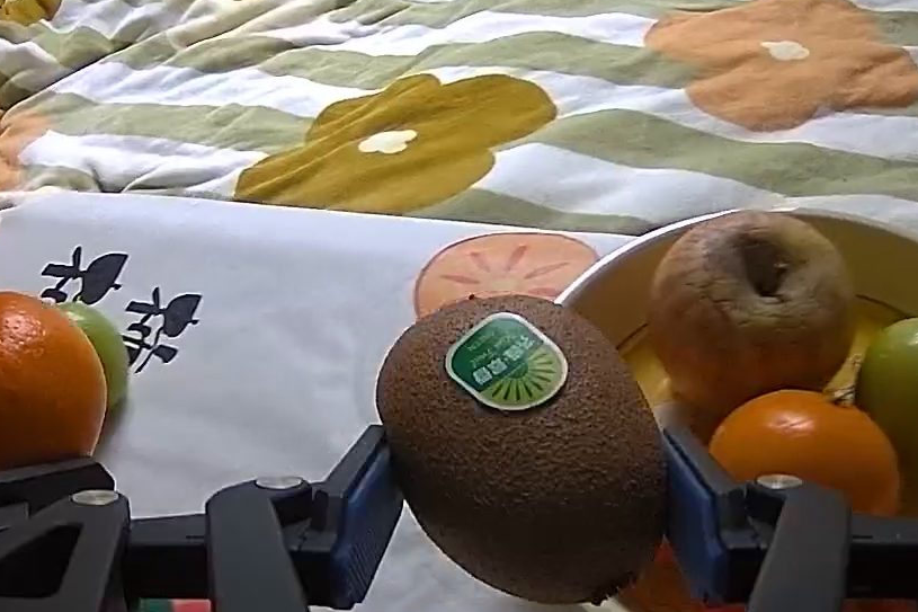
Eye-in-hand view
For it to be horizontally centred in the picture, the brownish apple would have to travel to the left.
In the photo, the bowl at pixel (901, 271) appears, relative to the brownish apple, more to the right.
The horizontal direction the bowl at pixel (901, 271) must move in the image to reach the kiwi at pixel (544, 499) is left.
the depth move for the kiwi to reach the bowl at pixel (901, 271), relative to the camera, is farther
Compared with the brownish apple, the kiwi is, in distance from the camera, closer.
